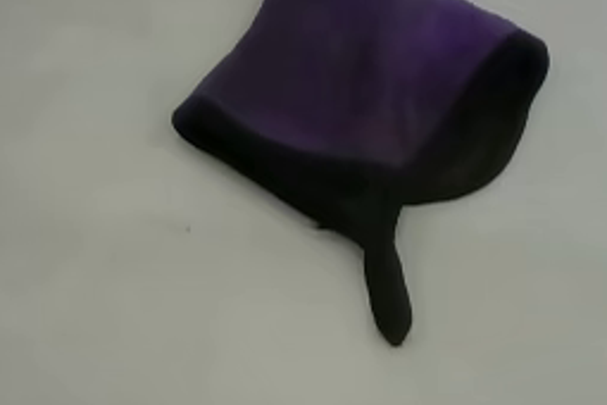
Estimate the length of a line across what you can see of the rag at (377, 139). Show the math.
Actual size ≈ 11.3 cm
Edge pixels: (230, 53), (470, 194)
Size in the image = sqrt((470 - 230)^2 + (194 - 53)^2) = 278 px
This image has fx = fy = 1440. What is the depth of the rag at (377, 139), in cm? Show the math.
Distance from the camera = focal length * actual size / size in the image = 1440 * 11.3 / 278 = 58.5 cm
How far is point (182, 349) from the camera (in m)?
0.528
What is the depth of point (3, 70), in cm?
58.9
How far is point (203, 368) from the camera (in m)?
0.525
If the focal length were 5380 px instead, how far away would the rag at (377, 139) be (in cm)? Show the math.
Distance from the camera = focal length * actual size / size in the image = 5380 * 11.3 / 278 = 218.7 cm
